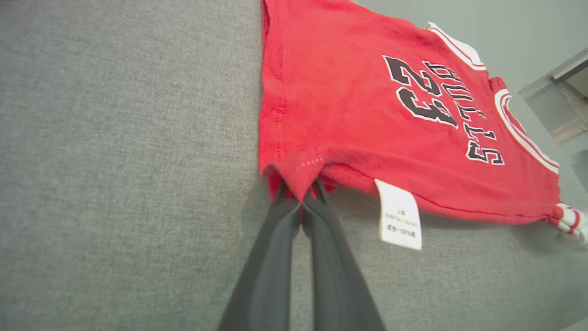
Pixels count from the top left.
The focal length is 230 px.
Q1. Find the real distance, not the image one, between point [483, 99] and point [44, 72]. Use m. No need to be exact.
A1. 0.44

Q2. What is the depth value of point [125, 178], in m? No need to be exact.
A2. 0.11

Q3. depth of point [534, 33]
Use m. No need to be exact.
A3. 0.70

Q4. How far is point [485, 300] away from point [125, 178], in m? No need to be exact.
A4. 0.27

